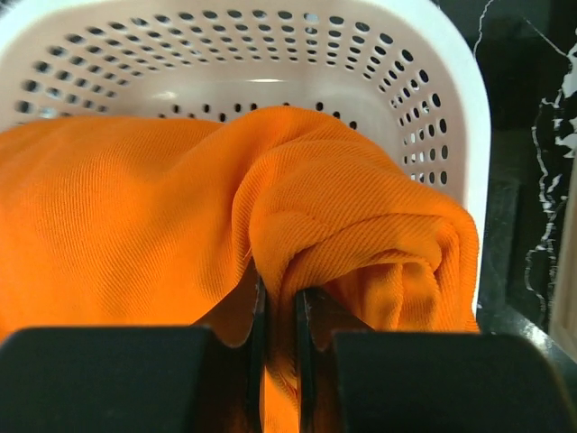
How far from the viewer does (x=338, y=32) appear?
171 mm

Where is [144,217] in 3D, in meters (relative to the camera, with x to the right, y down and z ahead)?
(-0.059, -0.001, 0.144)

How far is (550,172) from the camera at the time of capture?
22.0cm

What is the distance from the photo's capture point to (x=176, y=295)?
148 millimetres

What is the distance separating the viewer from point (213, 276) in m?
0.147

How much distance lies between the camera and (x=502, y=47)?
21.1 cm

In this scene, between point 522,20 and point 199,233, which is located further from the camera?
point 522,20

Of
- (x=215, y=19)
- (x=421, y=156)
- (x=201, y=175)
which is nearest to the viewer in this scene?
(x=201, y=175)

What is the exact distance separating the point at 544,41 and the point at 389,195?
7.24 inches

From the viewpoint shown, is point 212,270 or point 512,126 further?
point 512,126

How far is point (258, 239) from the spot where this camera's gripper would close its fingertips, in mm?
40

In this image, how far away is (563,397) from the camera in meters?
0.030

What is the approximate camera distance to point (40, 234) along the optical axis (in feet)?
0.485

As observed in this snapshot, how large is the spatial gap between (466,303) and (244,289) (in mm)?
89

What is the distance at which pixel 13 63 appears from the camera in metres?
0.169

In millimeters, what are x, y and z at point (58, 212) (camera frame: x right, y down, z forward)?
(-96, -3, 145)

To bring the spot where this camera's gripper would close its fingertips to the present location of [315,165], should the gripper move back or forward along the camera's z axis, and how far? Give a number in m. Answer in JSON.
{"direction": "back", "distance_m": 0.032}

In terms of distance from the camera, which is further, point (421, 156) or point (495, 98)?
point (495, 98)

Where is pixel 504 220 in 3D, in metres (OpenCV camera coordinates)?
(0.141, 0.001, 0.229)

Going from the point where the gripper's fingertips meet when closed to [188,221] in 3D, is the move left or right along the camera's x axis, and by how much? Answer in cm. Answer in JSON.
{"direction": "left", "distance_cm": 4.0}

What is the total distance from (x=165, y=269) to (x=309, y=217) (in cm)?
7.4

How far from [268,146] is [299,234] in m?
0.050

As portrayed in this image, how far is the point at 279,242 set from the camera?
104 millimetres

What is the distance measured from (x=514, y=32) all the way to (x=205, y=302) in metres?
0.233

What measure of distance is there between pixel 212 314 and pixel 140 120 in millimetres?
121

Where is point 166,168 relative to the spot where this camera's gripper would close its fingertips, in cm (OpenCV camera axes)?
(-5.1, -4.1, 0.2)

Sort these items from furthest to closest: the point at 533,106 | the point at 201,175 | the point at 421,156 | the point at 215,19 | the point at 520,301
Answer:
the point at 520,301
the point at 533,106
the point at 421,156
the point at 215,19
the point at 201,175
